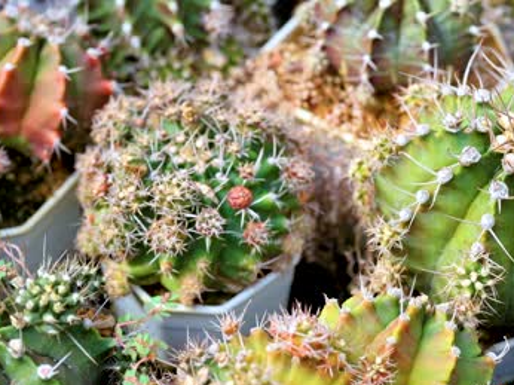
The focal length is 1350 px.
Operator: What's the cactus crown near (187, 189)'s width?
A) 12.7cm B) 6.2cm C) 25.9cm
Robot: B
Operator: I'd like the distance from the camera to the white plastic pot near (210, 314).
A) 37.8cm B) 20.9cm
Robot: A
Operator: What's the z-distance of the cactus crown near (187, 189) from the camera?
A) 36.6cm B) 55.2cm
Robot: A
